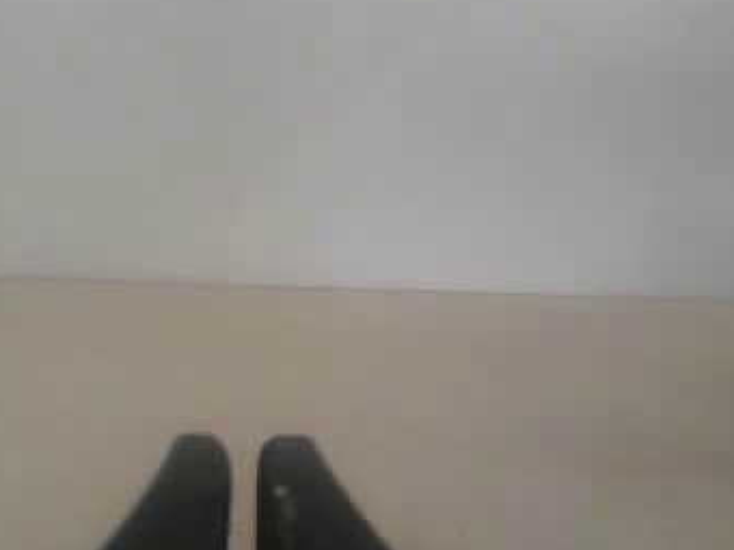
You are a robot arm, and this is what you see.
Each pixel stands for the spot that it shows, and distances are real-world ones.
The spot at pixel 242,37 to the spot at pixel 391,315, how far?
18cm

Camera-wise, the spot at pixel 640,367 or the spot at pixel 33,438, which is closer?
the spot at pixel 33,438

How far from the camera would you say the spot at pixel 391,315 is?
61cm

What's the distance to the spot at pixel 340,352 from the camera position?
57cm

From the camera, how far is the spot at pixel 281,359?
56cm

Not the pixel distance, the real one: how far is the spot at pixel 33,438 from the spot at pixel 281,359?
14cm

